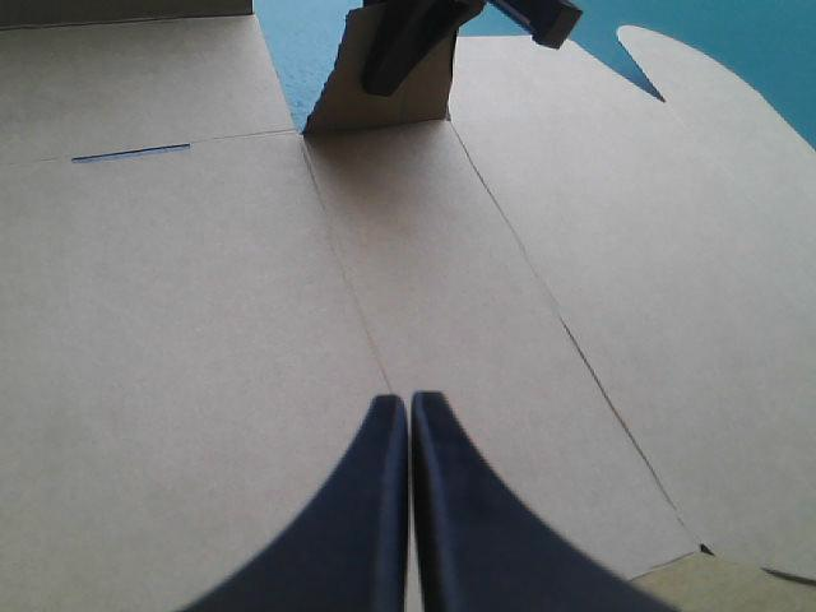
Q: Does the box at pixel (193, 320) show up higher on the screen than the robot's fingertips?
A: Yes.
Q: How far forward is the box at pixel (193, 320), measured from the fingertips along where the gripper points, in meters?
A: The box at pixel (193, 320) lies ahead of the gripper tips, along the gripper axis, by 0.196 m.
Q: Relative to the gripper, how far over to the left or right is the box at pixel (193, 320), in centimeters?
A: The left/right gap between the gripper fingers and the box at pixel (193, 320) measures 10.8 cm left.
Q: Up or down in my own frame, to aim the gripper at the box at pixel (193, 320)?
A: In the tool frame, pointing straight at the box at pixel (193, 320) requires the gripper to move down.
